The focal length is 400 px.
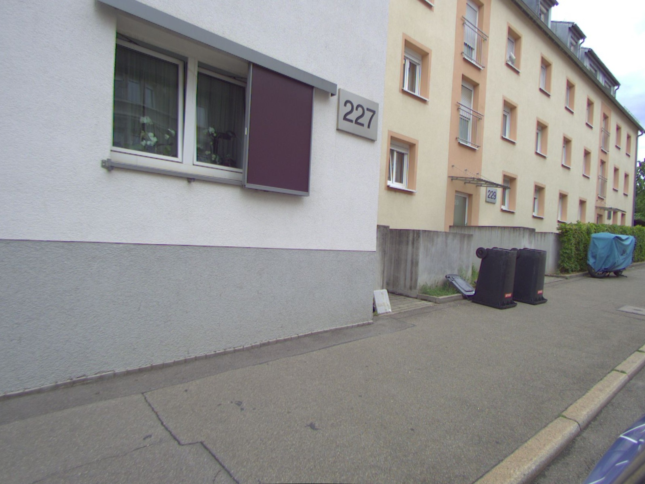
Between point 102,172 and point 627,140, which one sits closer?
point 102,172

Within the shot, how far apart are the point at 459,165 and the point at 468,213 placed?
1.77m

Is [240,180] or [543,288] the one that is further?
[543,288]

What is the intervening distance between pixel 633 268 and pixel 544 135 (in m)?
6.26

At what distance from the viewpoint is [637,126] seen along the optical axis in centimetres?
2806

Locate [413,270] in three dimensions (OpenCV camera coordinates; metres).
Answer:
(1.71, 0.53, 7.67)

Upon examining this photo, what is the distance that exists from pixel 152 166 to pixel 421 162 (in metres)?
9.04

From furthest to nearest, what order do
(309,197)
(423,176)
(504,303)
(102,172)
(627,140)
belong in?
(627,140) > (423,176) > (504,303) > (309,197) > (102,172)

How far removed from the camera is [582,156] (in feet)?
67.8

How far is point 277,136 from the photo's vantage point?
14.3 feet

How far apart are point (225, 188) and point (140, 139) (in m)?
1.09

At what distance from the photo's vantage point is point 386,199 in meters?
10.5

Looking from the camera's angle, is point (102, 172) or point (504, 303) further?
point (504, 303)

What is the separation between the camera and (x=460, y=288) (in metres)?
7.80

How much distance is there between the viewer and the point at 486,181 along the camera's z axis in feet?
41.6

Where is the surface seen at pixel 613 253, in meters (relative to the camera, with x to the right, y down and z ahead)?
(8.71, 0.31, 12.26)

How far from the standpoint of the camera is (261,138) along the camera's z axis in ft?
13.9

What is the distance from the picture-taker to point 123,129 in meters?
3.98

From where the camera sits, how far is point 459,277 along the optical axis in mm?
8168

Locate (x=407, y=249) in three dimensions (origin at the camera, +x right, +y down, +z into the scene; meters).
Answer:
(1.64, 0.13, 7.79)

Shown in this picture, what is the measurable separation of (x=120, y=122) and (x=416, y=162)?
8.79 meters

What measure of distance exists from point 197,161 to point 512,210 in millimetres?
14368

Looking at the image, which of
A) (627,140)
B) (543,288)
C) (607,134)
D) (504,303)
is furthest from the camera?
(627,140)
